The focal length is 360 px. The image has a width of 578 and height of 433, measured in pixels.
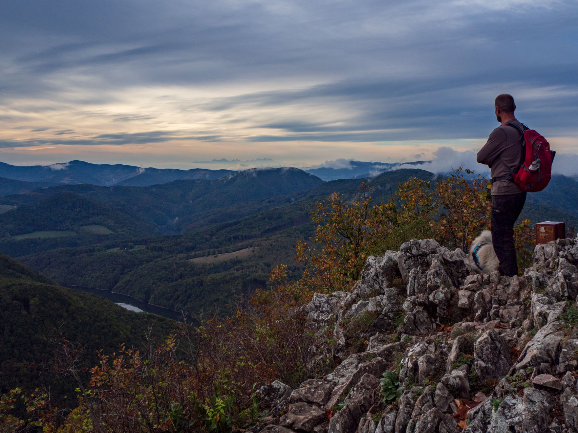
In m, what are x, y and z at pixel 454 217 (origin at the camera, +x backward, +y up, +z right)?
(-12.67, -0.05, 6.00)

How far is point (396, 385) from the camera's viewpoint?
576 cm

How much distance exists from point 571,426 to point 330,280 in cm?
1621

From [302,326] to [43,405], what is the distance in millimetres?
9344

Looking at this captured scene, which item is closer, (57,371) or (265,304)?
(57,371)

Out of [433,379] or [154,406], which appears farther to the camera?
[154,406]

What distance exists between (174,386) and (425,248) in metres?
7.58

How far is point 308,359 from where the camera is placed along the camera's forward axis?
9.13m

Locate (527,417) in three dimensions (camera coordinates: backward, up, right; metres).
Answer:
(-3.73, -2.17, 2.57)

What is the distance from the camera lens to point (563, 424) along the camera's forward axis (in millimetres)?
3621

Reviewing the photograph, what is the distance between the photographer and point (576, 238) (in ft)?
23.9

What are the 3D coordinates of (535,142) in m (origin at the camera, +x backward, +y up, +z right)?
(-6.90, 1.47, 4.90)

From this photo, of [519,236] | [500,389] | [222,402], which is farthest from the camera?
[519,236]

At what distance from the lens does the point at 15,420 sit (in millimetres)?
14777

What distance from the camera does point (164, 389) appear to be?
692 cm

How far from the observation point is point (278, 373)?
8.54 m

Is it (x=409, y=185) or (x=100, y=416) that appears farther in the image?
(x=409, y=185)

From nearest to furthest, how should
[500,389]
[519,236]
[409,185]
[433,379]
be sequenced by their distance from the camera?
[500,389] → [433,379] → [519,236] → [409,185]

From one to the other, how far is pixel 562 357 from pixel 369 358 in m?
3.95

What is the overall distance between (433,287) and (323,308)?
5.32 metres

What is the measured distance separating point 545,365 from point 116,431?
696 centimetres

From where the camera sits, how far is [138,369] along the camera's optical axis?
9.41 m

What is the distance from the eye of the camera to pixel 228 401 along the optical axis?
6.52 meters
